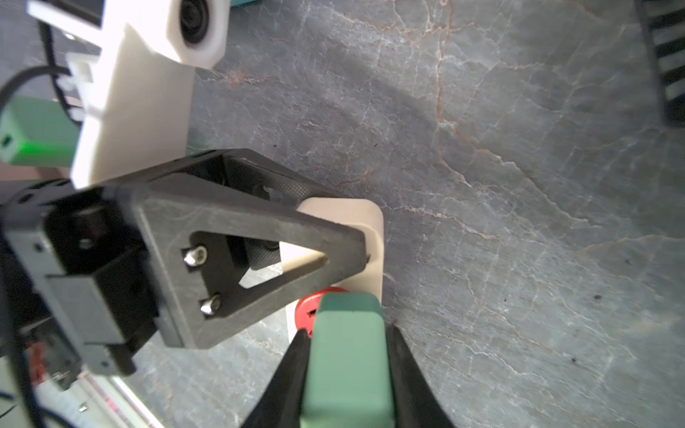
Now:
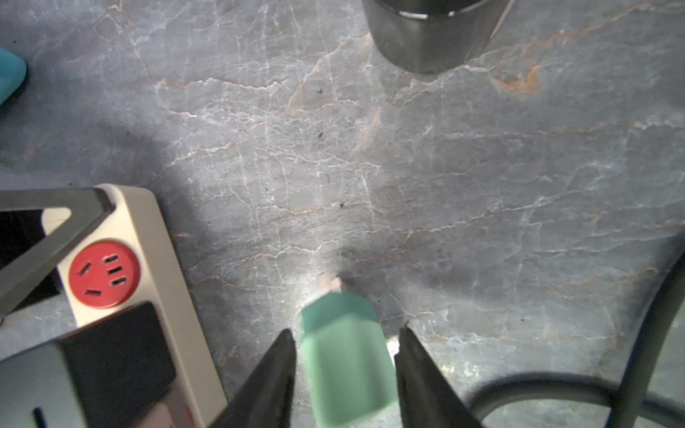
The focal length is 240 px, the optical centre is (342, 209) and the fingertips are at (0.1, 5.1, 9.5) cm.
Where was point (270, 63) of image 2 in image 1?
[594, 199]
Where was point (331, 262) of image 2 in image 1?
[527, 390]
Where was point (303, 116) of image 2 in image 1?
[592, 269]
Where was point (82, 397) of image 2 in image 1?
out of view
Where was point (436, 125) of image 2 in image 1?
out of view
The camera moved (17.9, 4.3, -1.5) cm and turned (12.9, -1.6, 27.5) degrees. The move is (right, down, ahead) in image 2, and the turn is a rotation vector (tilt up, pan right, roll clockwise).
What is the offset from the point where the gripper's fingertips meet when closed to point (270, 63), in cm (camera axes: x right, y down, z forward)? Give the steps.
Same point in image 1: (594, 199)
Lens distortion: small
Without the rotation = (594, 199) rotated by (-12.9, 1.6, -27.5) degrees = (577, 135)
Disparity in x = 577 − 270 = 307 px
Pixels from centre = 577 − 342 = 235 px
Depth = (focal length × move right − pixels from centre × move ahead) ÷ disparity = (240 × 17.9 − 235 × (-1.5)) ÷ 307 = (4296 − (-352.5)) ÷ 307 = 4648.5 ÷ 307 = 15.1 cm
Right of the camera ≈ -4.5 cm
Down from the camera ≈ -8.5 cm
Offset = (right, down, depth) − fingertips = (-4.5, -8.5, 15.1) − (0.1, 5.1, 9.5) = (-4.6, -13.6, 5.6) cm
If I closed now, would that point be between the fingertips? no
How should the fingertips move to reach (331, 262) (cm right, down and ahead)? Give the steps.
Same point in image 1: (527, 390)
Lens distortion: small
Without the rotation = (527, 390) rotated by (-12.9, 1.6, -27.5) degrees = (663, 355)
Disparity in x = 663 − 331 = 332 px
Pixels from centre = 663 − 342 = 321 px
Depth = (focal length × move right − pixels from centre × move ahead) ÷ disparity = (240 × 17.9 − 321 × (-1.5)) ÷ 332 = (4296 − (-481.5)) ÷ 332 = 4777.5 ÷ 332 = 14.4 cm
Right of the camera ≈ -0.7 cm
Down from the camera ≈ 3.0 cm
Offset = (right, down, depth) − fingertips = (-0.7, 3.0, 14.4) − (0.1, 5.1, 9.5) = (-0.8, -2.1, 4.9) cm
If I closed now, would that point be between the fingertips? no
